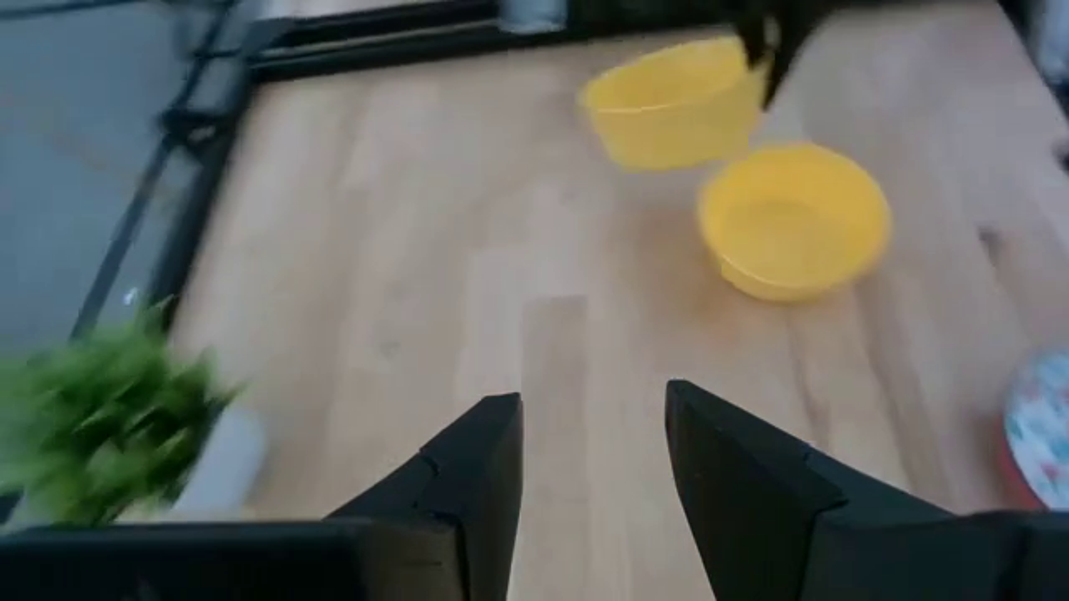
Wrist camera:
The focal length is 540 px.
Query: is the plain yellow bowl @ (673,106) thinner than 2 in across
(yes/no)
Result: no
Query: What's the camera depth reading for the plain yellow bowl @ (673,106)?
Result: 11.7 in
